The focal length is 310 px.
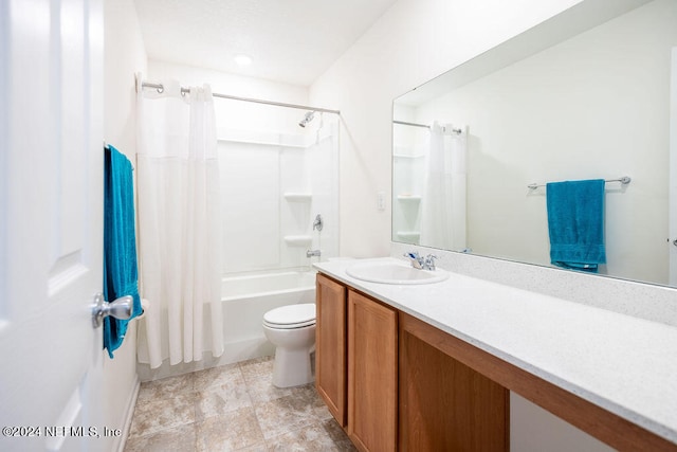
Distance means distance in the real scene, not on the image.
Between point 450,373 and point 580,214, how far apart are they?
0.76 metres

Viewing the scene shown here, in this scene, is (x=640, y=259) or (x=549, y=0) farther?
(x=549, y=0)

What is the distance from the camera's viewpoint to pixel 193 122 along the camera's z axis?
86.9 inches

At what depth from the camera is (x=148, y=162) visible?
2.03 m

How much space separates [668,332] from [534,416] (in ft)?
2.11

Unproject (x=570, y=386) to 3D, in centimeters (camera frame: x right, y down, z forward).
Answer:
(45, 31, 60)

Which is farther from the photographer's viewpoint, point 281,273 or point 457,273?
point 281,273

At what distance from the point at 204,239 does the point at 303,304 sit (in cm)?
89

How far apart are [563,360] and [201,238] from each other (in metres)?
2.10

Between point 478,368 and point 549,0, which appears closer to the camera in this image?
point 478,368

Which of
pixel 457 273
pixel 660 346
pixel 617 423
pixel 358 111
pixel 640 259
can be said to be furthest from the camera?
pixel 358 111

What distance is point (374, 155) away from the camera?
224 centimetres

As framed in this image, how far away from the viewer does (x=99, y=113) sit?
0.71m

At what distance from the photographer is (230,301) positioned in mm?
2420

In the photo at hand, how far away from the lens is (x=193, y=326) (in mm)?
2191

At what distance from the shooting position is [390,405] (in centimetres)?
116

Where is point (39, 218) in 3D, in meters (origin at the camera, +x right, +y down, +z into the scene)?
(-0.41, -0.01, 0.42)

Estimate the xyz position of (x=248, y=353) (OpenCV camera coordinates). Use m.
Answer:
(-0.73, 1.02, 2.49)

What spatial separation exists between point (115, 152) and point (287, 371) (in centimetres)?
164

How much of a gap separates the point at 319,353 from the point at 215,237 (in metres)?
1.12

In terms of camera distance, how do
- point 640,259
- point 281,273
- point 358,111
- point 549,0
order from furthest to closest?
point 281,273 > point 358,111 > point 549,0 > point 640,259

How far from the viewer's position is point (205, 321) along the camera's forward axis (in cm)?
231

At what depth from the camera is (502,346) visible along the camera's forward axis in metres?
0.75
